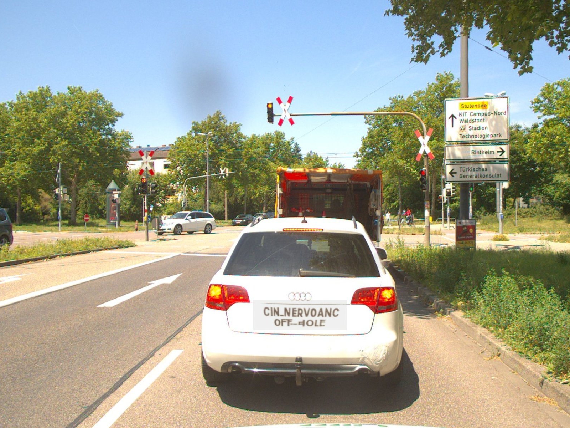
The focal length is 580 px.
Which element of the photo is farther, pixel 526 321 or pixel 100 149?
pixel 100 149

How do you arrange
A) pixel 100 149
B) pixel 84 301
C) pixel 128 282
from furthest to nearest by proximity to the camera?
pixel 100 149
pixel 128 282
pixel 84 301

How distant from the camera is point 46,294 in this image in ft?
35.3

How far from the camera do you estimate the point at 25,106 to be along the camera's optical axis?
229 feet

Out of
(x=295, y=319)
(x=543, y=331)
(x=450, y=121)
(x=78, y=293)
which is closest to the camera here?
(x=295, y=319)

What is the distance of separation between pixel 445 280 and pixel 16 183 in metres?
70.1

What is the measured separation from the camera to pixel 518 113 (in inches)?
716

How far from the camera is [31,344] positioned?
6.75 meters

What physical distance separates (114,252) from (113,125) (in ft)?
183

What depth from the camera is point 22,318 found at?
27.4 ft

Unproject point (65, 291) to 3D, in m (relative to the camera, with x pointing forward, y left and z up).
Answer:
(11.09, 4.14, -1.40)

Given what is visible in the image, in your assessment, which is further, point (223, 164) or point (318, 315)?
point (223, 164)

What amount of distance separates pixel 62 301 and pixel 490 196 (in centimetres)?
5785

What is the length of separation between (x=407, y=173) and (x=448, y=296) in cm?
6197

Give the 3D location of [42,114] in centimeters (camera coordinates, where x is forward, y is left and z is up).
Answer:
(7033, 2899, 1140)

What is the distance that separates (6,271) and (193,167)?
58873mm

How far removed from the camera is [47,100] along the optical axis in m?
70.4

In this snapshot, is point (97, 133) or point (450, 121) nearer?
point (450, 121)

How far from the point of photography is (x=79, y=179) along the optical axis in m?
76.7

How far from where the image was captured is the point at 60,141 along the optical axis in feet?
218

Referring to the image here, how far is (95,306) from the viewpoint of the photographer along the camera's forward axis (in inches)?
369

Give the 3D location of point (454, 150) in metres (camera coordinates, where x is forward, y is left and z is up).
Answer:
(18.27, -5.45, 1.94)

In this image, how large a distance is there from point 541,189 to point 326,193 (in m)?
52.1
